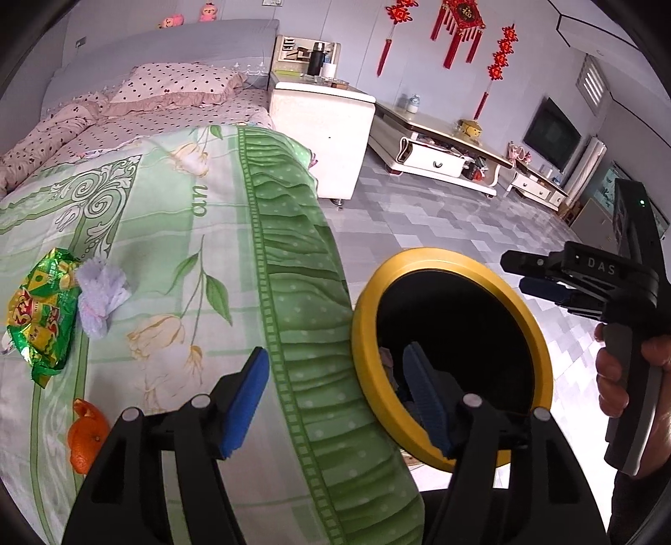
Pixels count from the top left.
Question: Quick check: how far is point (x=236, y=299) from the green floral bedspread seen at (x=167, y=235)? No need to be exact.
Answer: 14 cm.

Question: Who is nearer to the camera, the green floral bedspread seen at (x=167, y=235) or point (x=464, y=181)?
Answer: The green floral bedspread seen at (x=167, y=235).

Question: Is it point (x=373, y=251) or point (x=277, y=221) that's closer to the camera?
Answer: Point (x=277, y=221).

